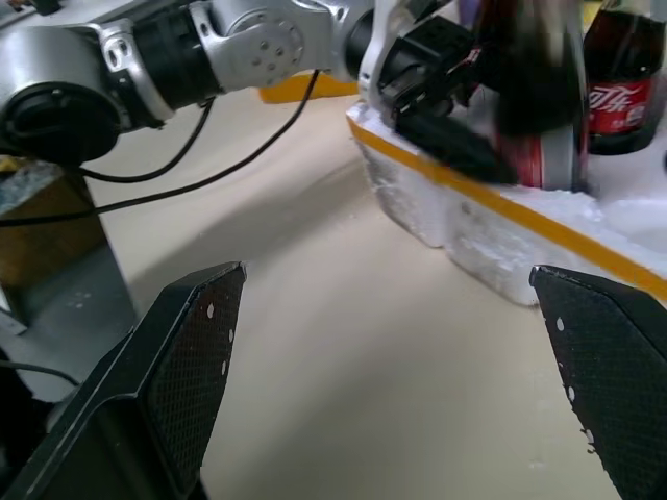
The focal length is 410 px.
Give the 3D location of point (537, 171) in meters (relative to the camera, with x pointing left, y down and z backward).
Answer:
(-0.114, -0.043, -0.222)

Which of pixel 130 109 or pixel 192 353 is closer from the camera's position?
pixel 192 353

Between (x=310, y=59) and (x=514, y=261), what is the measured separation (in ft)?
0.60

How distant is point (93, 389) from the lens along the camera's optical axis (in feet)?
0.19

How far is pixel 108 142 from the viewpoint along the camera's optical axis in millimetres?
252

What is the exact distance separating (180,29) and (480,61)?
173 mm

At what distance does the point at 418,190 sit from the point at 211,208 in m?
0.23

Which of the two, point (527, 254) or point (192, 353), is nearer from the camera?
point (192, 353)

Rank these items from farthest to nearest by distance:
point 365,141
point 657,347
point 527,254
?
point 365,141
point 527,254
point 657,347

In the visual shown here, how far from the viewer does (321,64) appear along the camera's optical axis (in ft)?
0.90

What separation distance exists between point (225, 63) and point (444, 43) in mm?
129

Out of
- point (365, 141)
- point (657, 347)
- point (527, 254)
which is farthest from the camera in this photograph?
point (365, 141)

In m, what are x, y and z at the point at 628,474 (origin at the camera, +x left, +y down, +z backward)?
(-0.050, 0.037, -0.067)

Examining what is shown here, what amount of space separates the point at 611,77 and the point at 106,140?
298 mm

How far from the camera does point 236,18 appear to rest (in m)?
0.24

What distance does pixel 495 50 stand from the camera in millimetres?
208

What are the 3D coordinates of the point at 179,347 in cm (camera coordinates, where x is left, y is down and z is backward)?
(2.4, 1.6, -6.7)

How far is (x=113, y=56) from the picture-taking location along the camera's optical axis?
0.24 meters

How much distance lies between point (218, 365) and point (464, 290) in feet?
0.83

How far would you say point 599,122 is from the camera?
0.816 feet

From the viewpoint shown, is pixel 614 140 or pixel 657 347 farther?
pixel 614 140

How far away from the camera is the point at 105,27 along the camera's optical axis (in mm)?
246

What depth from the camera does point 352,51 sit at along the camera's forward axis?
10.16 inches
